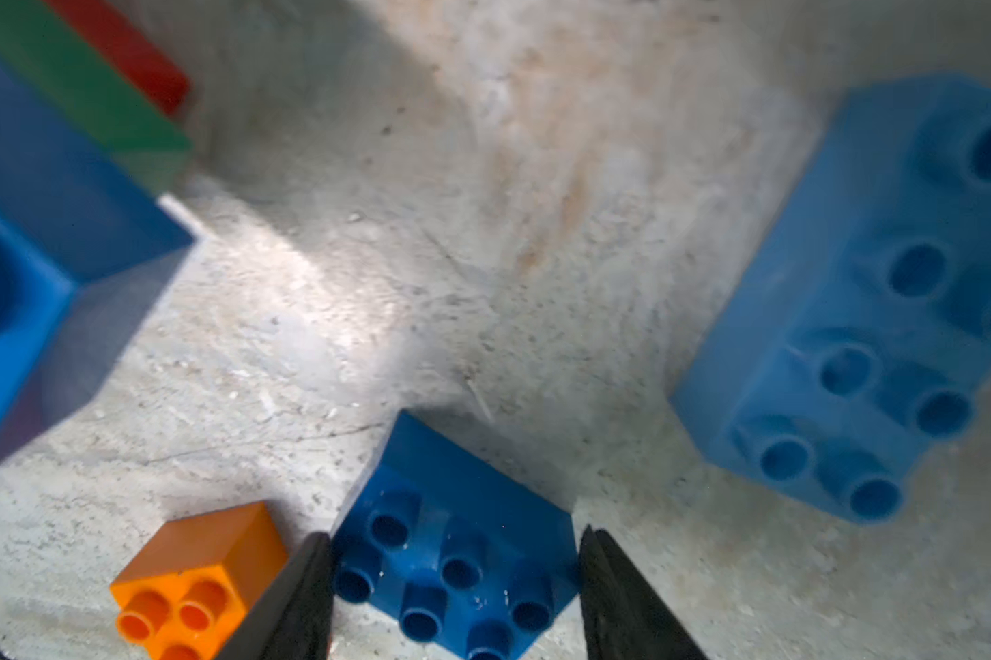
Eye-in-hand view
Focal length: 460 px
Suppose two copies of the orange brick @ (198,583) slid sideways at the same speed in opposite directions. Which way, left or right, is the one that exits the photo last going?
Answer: right
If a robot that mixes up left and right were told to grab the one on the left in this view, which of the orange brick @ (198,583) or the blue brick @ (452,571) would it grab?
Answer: the blue brick
